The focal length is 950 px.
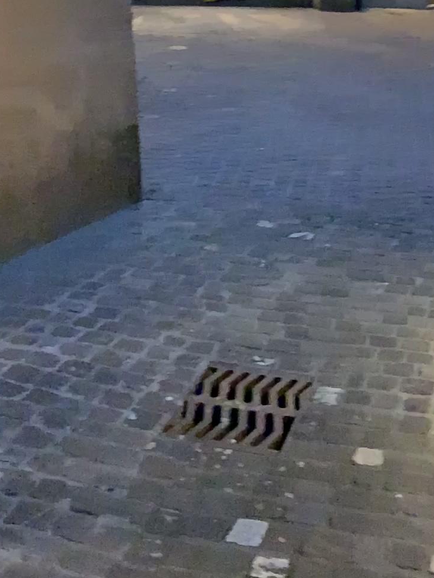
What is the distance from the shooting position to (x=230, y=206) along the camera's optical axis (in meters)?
4.78

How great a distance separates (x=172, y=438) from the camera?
9.03ft

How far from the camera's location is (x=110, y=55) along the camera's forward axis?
14.4ft

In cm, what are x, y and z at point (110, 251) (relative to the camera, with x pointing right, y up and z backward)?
(-46, 16, -412)

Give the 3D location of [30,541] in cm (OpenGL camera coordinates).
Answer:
(-43, -58, -224)

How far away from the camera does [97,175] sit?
4480 mm

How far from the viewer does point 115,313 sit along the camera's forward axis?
3493mm

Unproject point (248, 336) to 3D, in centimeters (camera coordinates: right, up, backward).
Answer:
(11, -17, -338)

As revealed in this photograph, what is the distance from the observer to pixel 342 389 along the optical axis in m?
3.02

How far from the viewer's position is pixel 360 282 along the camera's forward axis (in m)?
3.85

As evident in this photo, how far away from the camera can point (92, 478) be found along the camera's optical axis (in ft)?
8.24

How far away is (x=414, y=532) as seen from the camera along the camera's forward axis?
7.52 ft
